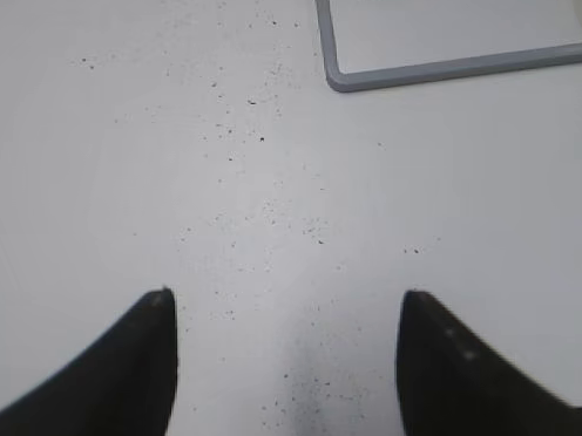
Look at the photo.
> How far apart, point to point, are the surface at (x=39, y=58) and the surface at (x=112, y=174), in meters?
I'd say 0.096 meters.
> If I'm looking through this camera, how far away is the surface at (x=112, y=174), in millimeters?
Estimated at 354 millimeters.
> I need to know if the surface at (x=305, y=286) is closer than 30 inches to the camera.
yes
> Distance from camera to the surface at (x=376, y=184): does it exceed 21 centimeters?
yes
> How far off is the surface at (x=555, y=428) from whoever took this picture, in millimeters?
Depth: 75 millimeters.
